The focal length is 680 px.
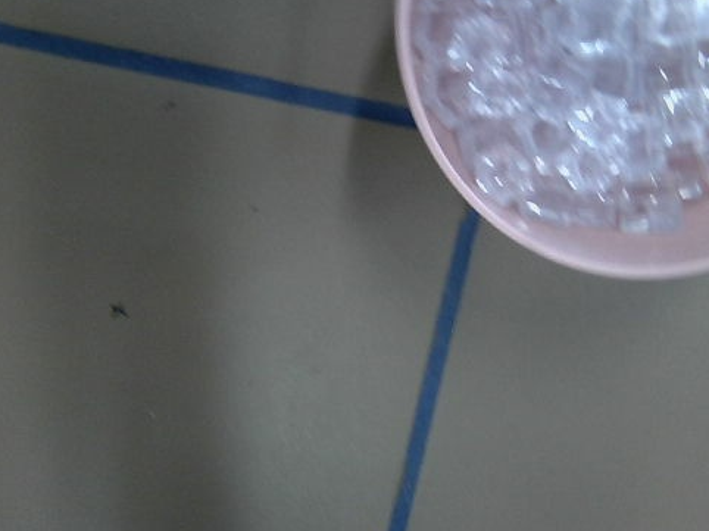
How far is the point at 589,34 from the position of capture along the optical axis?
0.283 metres

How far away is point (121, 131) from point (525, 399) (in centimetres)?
25.8

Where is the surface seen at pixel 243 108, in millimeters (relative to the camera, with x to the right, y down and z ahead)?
(-56, -79, 341)

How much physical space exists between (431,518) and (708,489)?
0.165m

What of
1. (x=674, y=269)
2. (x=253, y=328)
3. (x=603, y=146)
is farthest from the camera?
(x=253, y=328)

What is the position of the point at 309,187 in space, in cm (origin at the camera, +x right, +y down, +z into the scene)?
(-2.3, -4.0, 35.1)

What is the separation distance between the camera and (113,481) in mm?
373

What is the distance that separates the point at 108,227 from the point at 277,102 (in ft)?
0.350

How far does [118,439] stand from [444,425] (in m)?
0.176

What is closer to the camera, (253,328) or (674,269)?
(674,269)

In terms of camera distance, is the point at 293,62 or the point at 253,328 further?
the point at 253,328

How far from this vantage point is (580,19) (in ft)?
0.927

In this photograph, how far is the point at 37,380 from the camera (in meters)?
0.360

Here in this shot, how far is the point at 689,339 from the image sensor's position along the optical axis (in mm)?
382

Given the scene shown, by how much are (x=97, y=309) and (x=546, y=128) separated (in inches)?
9.42

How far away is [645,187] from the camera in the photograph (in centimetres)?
30.3

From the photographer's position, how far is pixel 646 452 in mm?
393

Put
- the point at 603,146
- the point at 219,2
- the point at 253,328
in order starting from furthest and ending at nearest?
the point at 253,328
the point at 219,2
the point at 603,146

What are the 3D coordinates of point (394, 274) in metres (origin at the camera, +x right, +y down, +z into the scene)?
(0.022, 0.005, 0.363)

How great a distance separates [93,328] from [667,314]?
31.1 centimetres

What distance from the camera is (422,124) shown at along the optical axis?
250 mm

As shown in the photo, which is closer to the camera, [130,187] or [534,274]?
[130,187]

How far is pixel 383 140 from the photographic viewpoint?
13.73 inches
